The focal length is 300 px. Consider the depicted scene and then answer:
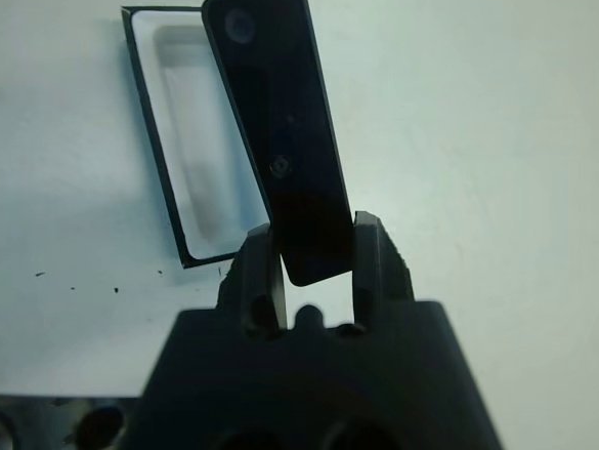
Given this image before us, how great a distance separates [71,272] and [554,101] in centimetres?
35.2

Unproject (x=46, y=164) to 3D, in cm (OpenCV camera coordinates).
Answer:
(-11.0, -2.6, 13.9)

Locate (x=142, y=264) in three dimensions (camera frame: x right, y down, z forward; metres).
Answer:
(-0.078, 0.020, 0.155)

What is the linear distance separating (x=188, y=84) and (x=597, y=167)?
0.357 meters

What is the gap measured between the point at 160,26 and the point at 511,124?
240 mm

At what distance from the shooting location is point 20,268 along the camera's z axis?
13.9 cm

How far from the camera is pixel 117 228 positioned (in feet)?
0.493

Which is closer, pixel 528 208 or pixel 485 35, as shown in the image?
pixel 485 35

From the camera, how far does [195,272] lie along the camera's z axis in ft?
0.539

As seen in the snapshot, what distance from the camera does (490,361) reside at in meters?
0.258

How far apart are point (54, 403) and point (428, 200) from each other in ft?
0.797

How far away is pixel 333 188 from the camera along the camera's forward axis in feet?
0.340

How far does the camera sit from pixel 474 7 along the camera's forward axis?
203 millimetres

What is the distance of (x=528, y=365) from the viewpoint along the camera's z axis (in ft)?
0.914

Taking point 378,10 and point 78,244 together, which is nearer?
point 78,244

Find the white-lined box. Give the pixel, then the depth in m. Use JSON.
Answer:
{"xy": [184, 128], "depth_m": 0.153}

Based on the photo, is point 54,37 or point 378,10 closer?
point 54,37

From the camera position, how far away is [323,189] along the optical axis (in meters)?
0.104
